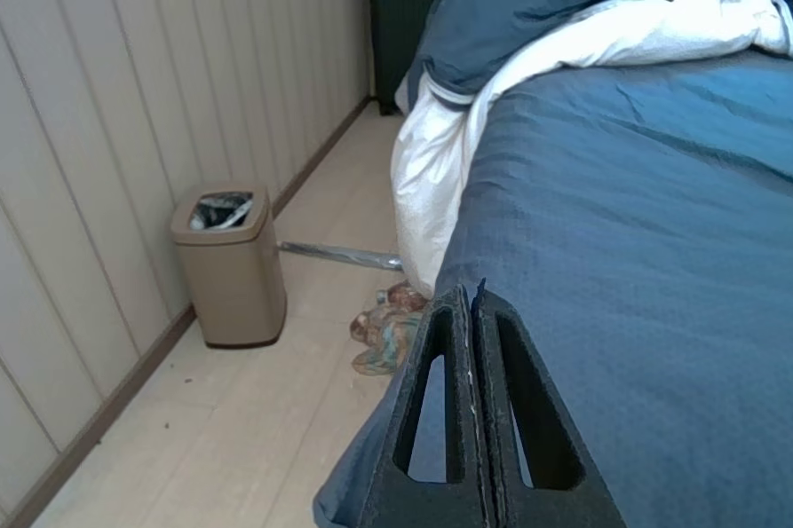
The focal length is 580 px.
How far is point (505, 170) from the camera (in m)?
0.573
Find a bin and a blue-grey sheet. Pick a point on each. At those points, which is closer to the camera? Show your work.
Bin: at (229, 256), depth ≈ 96.6 cm
Blue-grey sheet: at (719, 207), depth ≈ 50.8 cm
Comparison: 50.8 < 96.6
Closer to the camera: blue-grey sheet
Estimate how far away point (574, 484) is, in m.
0.085
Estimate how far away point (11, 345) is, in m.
0.759
